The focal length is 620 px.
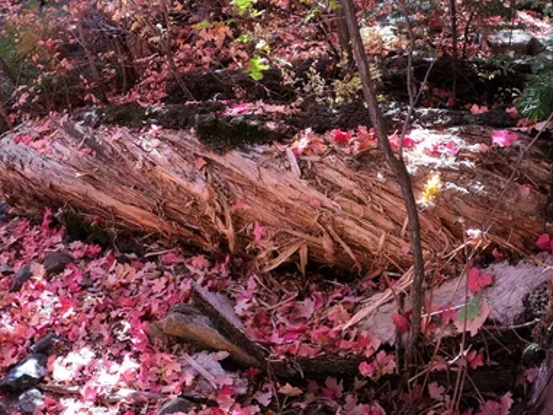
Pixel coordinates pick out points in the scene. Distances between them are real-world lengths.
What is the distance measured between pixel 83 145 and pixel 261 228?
2.02 metres

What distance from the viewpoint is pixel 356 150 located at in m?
3.94

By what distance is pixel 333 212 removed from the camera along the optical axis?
4.02 metres

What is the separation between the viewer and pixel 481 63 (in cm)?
613

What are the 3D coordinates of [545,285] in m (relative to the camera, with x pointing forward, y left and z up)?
(3.28, -1.38, -0.40)

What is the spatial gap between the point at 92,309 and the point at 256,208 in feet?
4.70

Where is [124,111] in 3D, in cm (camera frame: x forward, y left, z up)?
(534, 135, 86)

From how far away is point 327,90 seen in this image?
616cm

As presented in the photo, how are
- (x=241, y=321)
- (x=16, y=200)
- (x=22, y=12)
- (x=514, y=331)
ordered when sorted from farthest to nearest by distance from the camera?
(x=22, y=12), (x=16, y=200), (x=241, y=321), (x=514, y=331)

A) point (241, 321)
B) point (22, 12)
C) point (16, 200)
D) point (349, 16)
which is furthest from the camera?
point (22, 12)

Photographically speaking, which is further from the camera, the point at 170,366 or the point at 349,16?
the point at 170,366

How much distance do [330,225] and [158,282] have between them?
1.40 metres

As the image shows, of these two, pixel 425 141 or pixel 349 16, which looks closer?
pixel 349 16

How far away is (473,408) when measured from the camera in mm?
3238

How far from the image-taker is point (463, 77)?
6132mm

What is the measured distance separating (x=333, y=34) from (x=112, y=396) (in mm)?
5048

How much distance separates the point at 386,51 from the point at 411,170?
10.9ft

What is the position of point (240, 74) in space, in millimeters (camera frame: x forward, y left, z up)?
(7004, 420, 1529)

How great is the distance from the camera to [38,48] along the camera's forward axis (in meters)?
8.77

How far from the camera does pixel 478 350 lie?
10.8 ft

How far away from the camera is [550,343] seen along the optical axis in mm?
2891

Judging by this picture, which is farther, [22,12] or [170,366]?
[22,12]

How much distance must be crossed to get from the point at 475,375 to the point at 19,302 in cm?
340
